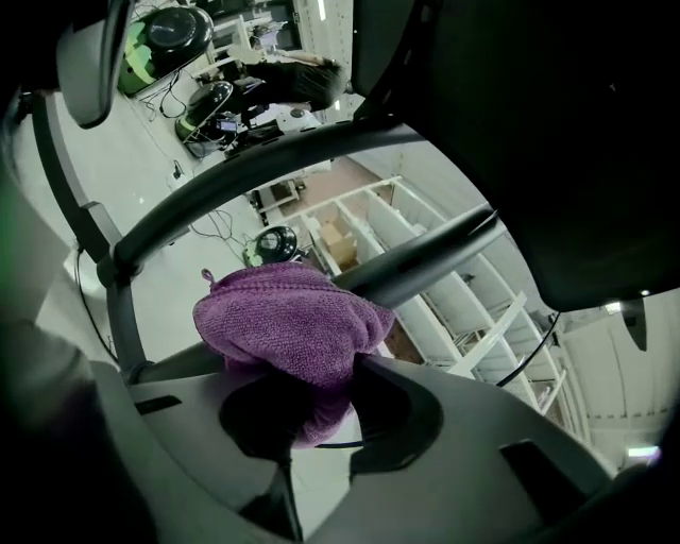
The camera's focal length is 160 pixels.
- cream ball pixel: not in this picture
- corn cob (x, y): no corn cob visible
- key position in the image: can't see any key
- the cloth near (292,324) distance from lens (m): 0.07
